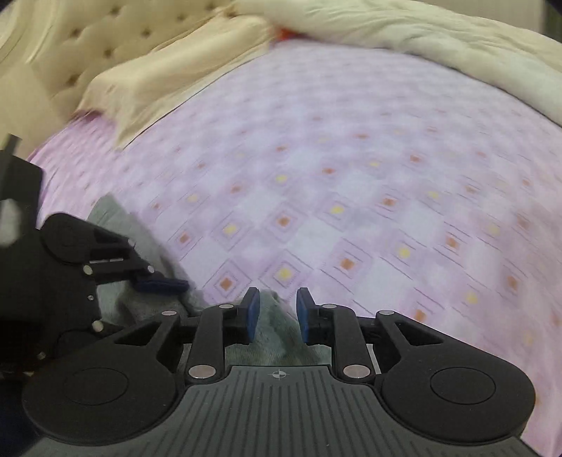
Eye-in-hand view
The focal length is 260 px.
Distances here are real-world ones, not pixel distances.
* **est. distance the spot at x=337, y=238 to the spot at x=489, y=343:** 6.7 inches
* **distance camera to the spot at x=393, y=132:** 12.6 inches
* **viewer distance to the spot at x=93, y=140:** 19.9 inches
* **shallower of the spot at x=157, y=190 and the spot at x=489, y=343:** the spot at x=489, y=343
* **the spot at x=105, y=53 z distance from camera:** 20.9 inches
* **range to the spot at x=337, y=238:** 9.3 inches
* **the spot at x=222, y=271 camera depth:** 9.0 inches
